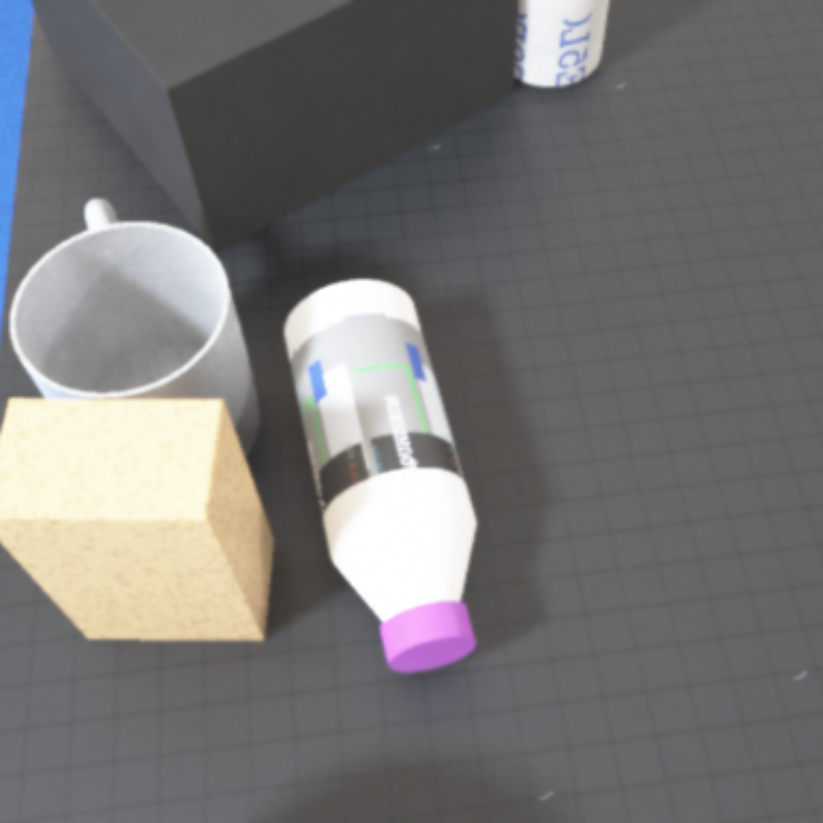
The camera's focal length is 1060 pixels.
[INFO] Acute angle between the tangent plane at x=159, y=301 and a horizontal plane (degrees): 89 degrees
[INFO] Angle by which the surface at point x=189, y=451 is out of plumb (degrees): 90 degrees
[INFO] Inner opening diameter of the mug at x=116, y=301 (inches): 3in
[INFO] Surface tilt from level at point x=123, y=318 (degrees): 88 degrees
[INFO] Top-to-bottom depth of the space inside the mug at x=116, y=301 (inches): 3in
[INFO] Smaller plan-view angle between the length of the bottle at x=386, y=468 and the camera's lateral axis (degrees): 77 degrees
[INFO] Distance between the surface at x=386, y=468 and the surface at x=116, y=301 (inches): 5in
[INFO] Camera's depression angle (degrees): 59 degrees
